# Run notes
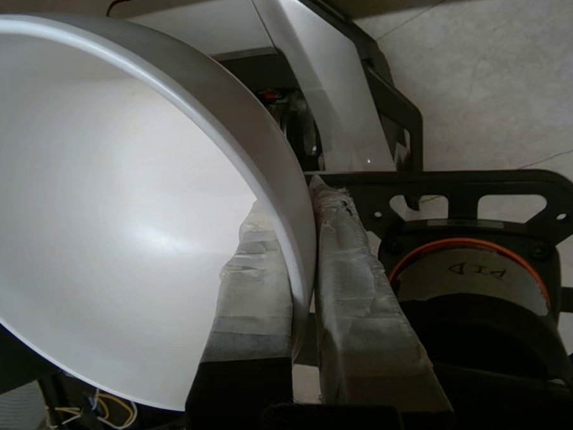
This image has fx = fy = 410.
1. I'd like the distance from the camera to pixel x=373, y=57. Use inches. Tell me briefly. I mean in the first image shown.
Pixel x=373, y=57 appears at a camera distance of 22.4 inches.
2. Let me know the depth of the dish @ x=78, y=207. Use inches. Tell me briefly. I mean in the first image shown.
From where the picture was taken, the dish @ x=78, y=207 is about 7.3 inches away.
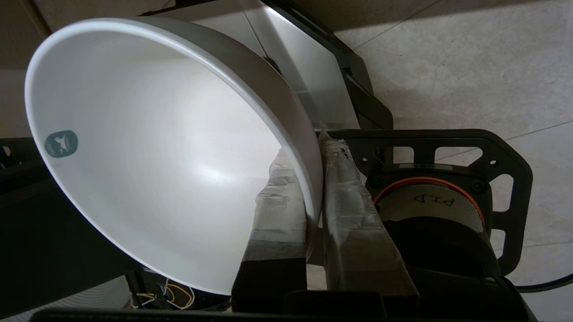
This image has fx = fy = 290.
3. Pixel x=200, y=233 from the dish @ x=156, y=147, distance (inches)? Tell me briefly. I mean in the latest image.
As the crow flies, pixel x=200, y=233 to the dish @ x=156, y=147 is 2.5 inches.
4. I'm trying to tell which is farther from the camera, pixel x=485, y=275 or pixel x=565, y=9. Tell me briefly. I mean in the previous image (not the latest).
When pixel x=485, y=275 and pixel x=565, y=9 are compared by camera distance, the farther is pixel x=565, y=9.
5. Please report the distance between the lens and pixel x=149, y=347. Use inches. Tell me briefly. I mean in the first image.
Along the camera's viewing axis, pixel x=149, y=347 is 7.4 inches out.
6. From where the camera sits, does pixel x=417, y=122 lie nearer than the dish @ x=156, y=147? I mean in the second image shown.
no
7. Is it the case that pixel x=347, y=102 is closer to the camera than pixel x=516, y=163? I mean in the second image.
no
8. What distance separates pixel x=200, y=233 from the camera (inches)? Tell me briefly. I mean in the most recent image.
Measured from the camera, pixel x=200, y=233 is 7.8 inches away.
